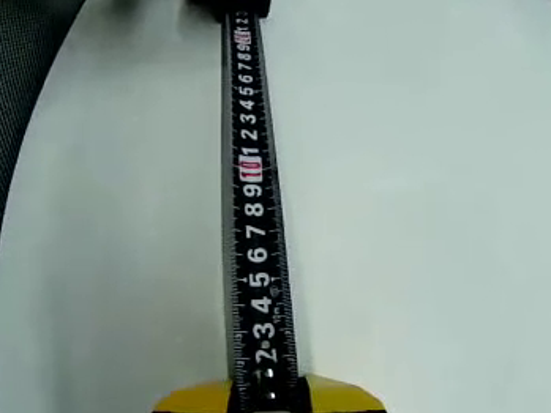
Question: Tell me the width of the black tape measure in the real world. Answer in cm. Tell me briefly.
Answer: 2.3cm, roughly.

